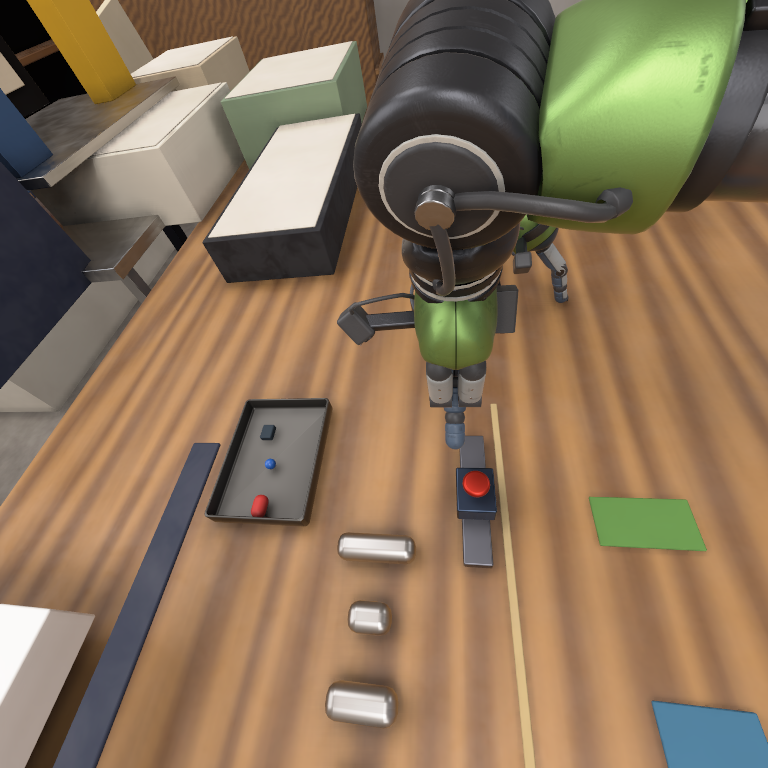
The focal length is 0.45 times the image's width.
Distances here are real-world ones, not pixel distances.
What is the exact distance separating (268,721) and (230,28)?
2.969 m

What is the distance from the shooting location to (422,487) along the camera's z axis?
0.417 m

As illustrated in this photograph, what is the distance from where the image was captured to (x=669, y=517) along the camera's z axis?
35.7cm

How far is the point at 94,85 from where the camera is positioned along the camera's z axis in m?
0.959

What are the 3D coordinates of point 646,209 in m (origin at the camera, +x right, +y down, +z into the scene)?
(0.090, -0.060, 0.127)

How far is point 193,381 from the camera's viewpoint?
57.6cm

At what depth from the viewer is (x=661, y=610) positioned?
0.319 meters

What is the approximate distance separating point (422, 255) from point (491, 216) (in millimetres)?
41

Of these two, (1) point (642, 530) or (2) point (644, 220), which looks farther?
(1) point (642, 530)

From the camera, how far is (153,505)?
458 millimetres

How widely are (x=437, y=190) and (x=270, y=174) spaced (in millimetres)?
779

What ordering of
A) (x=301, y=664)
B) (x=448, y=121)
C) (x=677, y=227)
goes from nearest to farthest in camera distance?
(x=448, y=121), (x=301, y=664), (x=677, y=227)

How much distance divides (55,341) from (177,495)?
6.294ft

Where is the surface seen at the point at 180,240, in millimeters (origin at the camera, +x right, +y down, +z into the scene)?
(-869, -613, 1576)

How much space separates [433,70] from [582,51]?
0.047 metres

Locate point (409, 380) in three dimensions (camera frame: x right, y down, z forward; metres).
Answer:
(0.035, -0.005, 0.510)

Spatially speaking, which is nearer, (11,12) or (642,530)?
(642,530)

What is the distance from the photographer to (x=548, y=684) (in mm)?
302

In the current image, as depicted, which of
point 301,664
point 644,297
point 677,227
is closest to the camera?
point 301,664

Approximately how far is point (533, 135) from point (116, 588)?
0.539m

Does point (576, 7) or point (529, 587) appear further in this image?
point (529, 587)

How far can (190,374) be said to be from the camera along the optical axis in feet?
1.925

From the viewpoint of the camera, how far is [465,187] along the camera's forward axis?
134 mm
